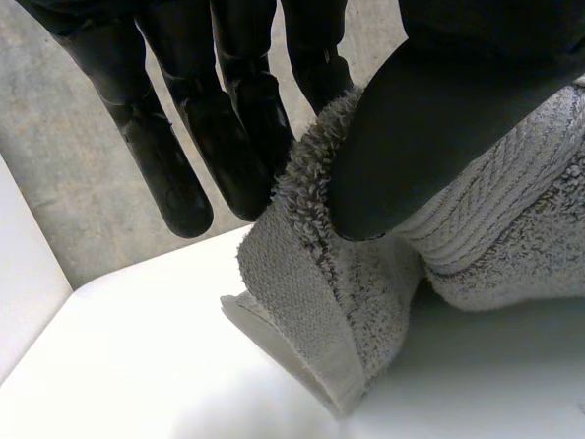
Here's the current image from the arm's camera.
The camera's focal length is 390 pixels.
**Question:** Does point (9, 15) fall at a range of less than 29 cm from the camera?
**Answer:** no

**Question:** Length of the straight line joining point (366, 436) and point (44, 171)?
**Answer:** about 59.0 cm

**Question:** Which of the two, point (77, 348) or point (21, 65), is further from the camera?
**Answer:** point (21, 65)

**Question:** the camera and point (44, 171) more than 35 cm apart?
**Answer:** yes

